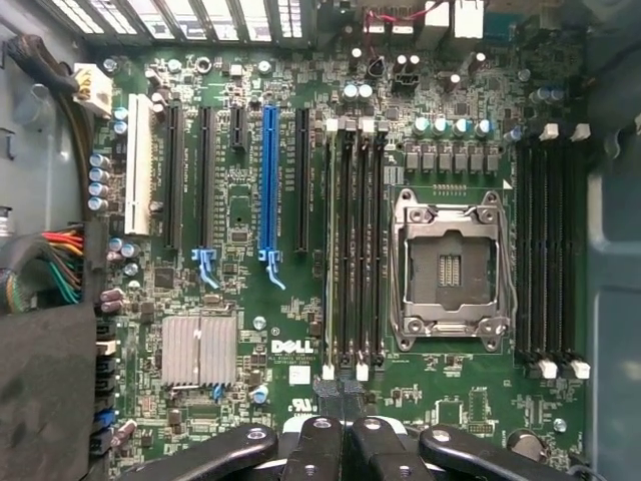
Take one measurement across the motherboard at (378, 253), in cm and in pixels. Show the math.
Real size ≈ 30.1 cm
Opposite edges: (108, 258), (580, 251)
Size in pixels = √((580 − 108)² + (258 − 251)²) = 472 px
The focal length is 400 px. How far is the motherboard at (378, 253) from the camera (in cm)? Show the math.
Depth = focal length × real size ÷ size in pixels = 400 × 30.1 ÷ 472 = 25.5 cm
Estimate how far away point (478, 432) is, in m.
0.25
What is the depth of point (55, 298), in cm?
22.7
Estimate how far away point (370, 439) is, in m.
0.09
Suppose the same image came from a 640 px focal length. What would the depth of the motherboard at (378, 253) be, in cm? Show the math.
Depth = focal length × real size ÷ size in pixels = 640 × 30.1 ÷ 472 = 40.8 cm
